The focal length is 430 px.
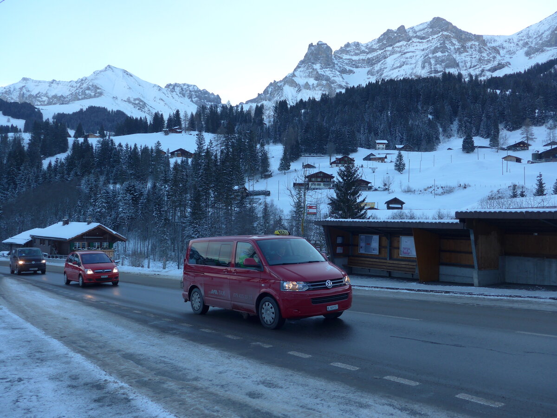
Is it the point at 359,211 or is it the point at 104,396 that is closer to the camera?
the point at 104,396

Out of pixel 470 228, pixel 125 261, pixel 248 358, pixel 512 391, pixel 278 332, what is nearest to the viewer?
pixel 512 391

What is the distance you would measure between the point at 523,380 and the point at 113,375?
5611mm

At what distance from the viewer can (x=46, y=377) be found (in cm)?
610

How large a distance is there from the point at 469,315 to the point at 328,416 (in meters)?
7.34

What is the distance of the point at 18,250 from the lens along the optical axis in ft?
98.5

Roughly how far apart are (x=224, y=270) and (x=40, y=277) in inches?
838

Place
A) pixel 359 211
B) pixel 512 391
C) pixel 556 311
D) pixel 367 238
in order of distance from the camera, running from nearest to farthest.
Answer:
1. pixel 512 391
2. pixel 556 311
3. pixel 367 238
4. pixel 359 211

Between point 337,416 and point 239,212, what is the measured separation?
6843cm

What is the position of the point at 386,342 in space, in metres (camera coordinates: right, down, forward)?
(1.98, 2.44, 7.83)

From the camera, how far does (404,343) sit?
302 inches

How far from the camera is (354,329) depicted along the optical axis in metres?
8.93

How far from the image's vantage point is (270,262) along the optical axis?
363 inches

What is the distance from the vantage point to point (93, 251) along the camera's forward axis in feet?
74.3

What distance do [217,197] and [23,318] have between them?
67.2 metres

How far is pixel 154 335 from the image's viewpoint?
8.92 meters

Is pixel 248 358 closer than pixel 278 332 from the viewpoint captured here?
Yes

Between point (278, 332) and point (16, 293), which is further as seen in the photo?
point (16, 293)

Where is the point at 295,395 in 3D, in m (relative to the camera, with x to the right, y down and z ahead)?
(0.21, 2.26, 5.17)

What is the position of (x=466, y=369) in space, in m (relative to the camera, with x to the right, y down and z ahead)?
(2.65, 2.26, 6.02)

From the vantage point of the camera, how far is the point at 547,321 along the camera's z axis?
31.6 ft

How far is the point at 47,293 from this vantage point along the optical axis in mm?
17547

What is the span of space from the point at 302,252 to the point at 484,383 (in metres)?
5.02
